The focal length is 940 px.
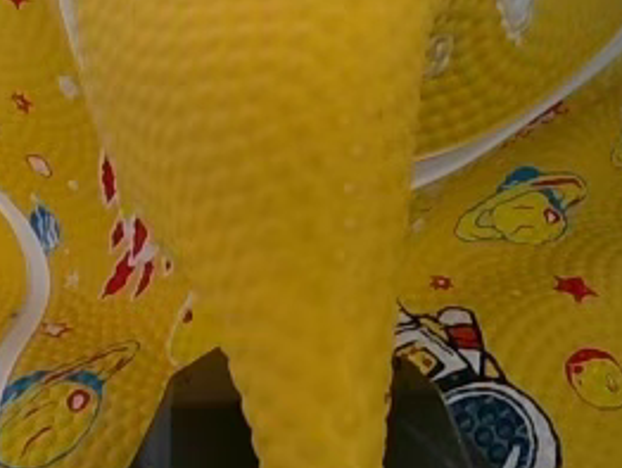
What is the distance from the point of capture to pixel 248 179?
0.067 metres

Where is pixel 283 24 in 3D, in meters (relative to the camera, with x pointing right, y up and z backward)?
(-0.002, 0.015, -0.068)

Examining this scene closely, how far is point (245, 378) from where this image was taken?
6.6cm

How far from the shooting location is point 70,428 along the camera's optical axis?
0.333 feet

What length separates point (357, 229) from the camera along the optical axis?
65mm

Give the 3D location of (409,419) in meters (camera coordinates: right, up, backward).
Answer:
(0.008, -0.015, -0.076)

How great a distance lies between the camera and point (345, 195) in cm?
6.5

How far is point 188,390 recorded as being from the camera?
0.252 feet

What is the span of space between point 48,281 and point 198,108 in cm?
6.6

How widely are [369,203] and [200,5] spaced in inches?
0.81

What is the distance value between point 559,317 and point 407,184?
56 mm

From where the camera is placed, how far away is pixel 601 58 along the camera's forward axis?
12.8cm

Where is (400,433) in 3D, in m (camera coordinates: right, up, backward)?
(0.007, -0.015, -0.073)

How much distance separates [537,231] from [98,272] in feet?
0.192

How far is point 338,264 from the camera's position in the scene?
64mm

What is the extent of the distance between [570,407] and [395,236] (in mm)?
51

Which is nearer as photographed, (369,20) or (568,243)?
(369,20)

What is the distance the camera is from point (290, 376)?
0.209ft

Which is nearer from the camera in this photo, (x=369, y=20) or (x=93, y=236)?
(x=369, y=20)

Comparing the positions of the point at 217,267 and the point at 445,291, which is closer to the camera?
the point at 217,267
